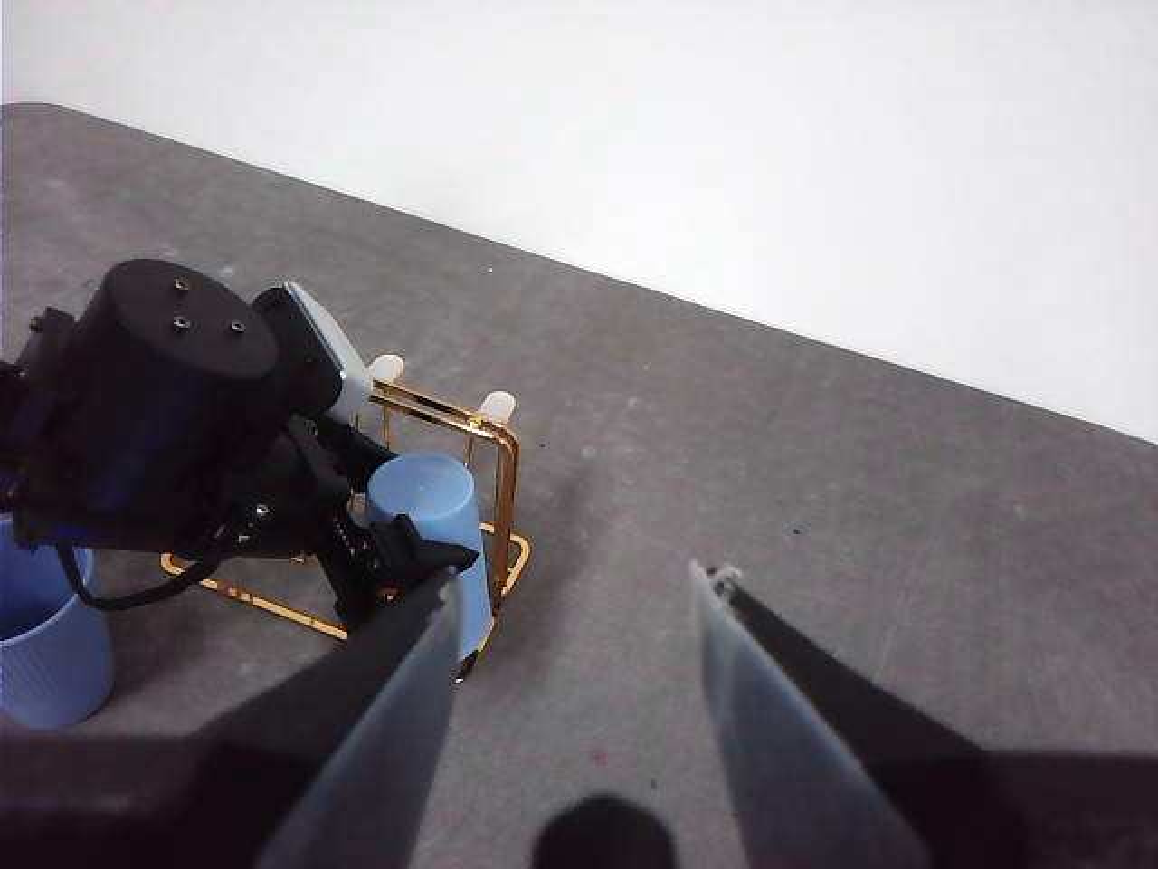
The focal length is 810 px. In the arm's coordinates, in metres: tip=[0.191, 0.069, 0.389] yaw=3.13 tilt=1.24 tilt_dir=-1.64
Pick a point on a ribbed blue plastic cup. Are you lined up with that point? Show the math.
Ribbed blue plastic cup: pixel (55, 638)
Where the gripper would land if lowered straight down: below the picture
Error right in the picture ≈ -0.222 m
Error up in the picture ≈ 0.157 m
Picture right, in the arm's axes = (cos(yaw), sin(yaw)) = (cos(3.13), sin(3.13)) = (-1.000, 0.012)
Picture up, in the arm's axes = (-sin(yaw), cos(yaw)) = (-0.012, -1.000)
Move = error right × picture right + error up × picture up = -0.222 × (-1.000, 0.012) + 0.157 × (-0.012, -1.000) = (0.220, -0.160) m
Target = tip + move = (0.191, 0.069) + (0.220, -0.160) = (0.411, -0.091) m
Length of the move = √(0.220² + (-0.160)²) = 0.272 m
Lined up (within 0.02 m)? 0.272 ≥ 0.02, so no
